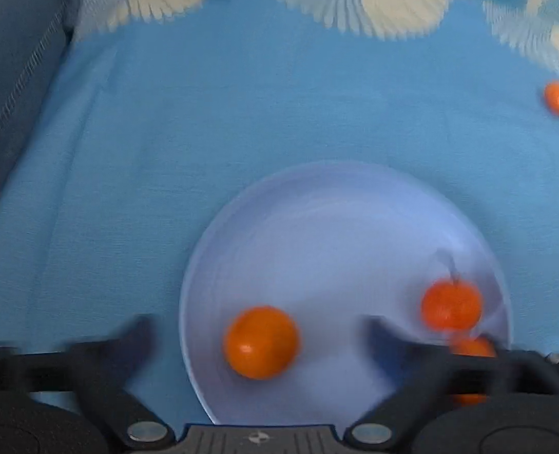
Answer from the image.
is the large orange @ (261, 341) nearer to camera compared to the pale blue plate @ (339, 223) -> yes
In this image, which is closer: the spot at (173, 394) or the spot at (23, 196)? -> Should be the spot at (173, 394).
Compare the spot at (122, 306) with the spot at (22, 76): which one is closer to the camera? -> The spot at (122, 306) is closer.
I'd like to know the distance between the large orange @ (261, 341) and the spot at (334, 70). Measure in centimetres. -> roughly 25.3 centimeters
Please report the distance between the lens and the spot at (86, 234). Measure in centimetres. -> I'd estimate 22.6 centimeters.
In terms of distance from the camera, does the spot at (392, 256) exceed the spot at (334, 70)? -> no
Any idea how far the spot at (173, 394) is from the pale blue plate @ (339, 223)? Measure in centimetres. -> 14.3 centimeters
